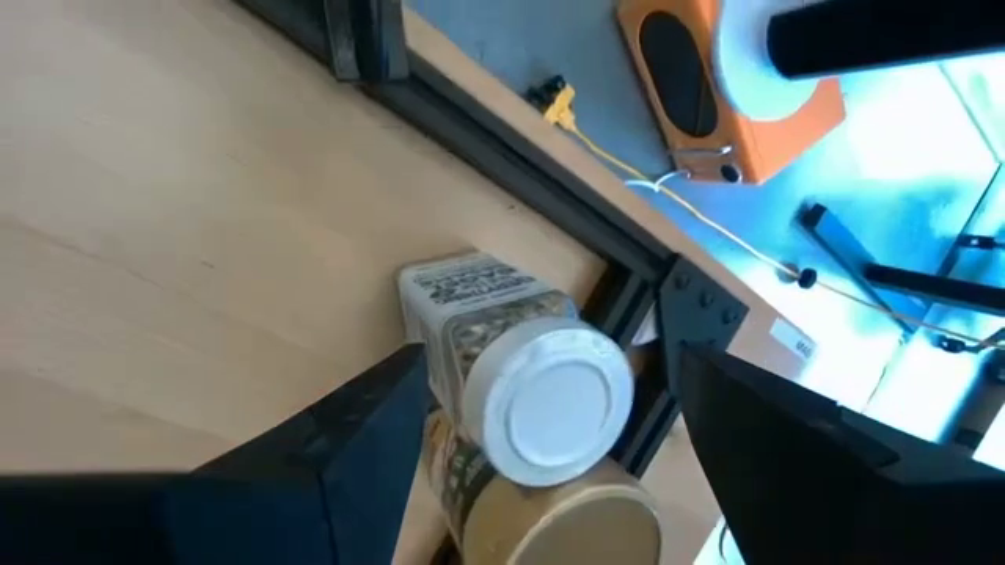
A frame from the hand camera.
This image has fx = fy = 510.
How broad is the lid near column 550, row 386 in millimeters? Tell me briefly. My estimate is 43 millimetres.
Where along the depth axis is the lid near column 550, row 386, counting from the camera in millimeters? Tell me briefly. About 129 millimetres from the camera.
